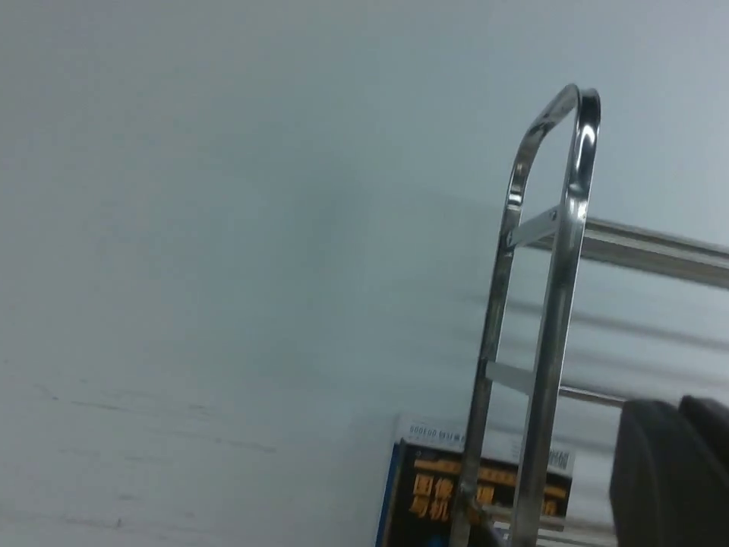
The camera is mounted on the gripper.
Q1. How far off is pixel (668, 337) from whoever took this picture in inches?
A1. 36.5

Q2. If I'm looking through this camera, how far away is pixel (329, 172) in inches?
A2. 36.4

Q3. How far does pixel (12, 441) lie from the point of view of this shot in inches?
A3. 34.1

